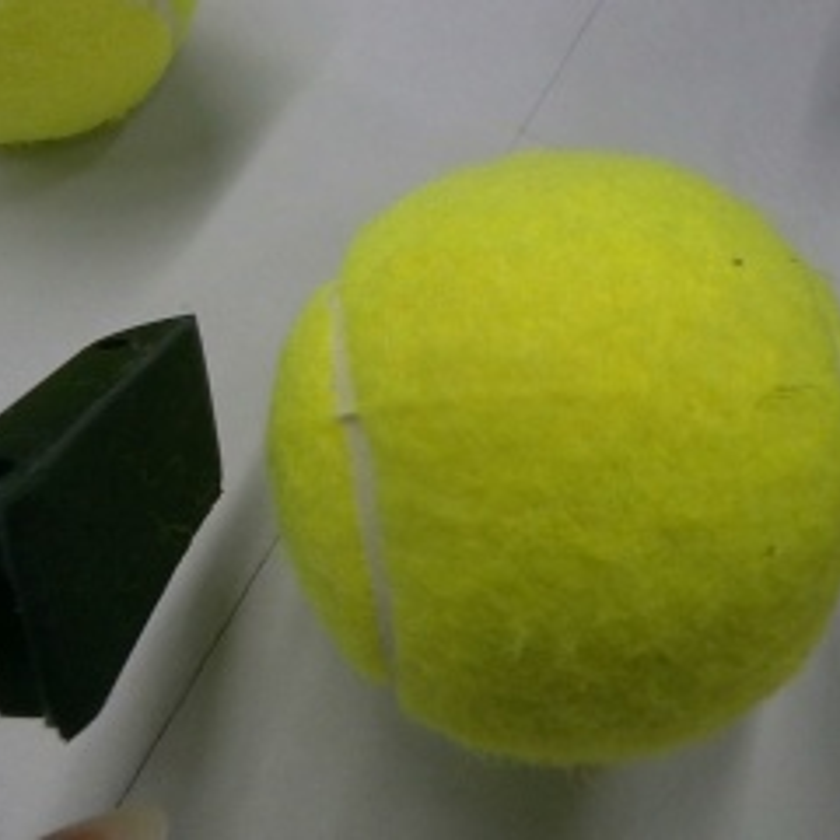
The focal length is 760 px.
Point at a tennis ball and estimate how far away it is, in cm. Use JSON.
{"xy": [575, 442], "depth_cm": 5.7}
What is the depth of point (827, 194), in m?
0.165
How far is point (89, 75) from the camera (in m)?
0.112
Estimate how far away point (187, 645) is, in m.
0.104
